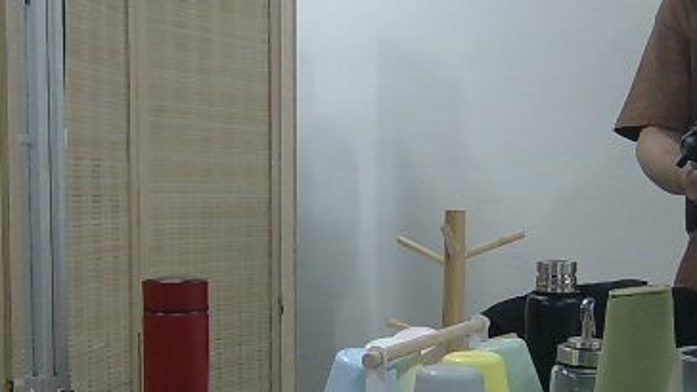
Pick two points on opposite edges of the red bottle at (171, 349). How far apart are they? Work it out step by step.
Physical size ≈ 5.8 cm
Opposite edges: (144, 349), (207, 349)
Apparent size = 207 - 144 = 63 px
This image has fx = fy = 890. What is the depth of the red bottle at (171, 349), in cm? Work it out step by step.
Distance from the camera = focal length * physical size / apparent size = 890 * 5.8 / 63 = 81.9 cm
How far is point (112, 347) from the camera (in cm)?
164.3
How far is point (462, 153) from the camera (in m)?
2.671
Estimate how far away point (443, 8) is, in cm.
265.6
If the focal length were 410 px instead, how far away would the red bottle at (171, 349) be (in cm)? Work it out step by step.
Distance from the camera = focal length * physical size / apparent size = 410 * 5.8 / 63 = 37.7 cm
